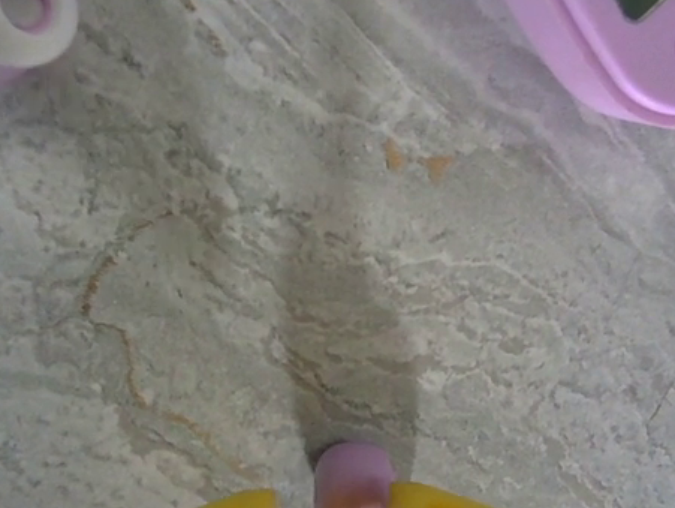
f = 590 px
Report the point-to-point distance between the small glossy pink earbud at (352, 492) and the open pink charging case at (641, 23). Measure in centimeters. 8 centimeters
what depth is pixel (338, 354) at
Measure in centimeters. 10 centimeters
Find the distance between the small glossy pink earbud at (352, 492) and the camera. Measure in centimeters. 10 centimeters
the open pink charging case at (641, 23) further than 17 centimeters from cam
Answer yes or no. no
What is the distance between the camera and pixel (333, 349)? Measure in centimeters. 10 centimeters
